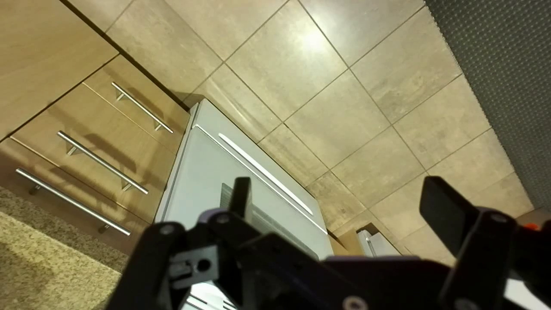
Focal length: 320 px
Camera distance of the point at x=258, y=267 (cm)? ~8.8cm
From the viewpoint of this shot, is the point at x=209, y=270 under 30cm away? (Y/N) Y
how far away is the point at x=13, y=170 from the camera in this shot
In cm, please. ~53.5cm
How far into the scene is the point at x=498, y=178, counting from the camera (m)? ~1.695m
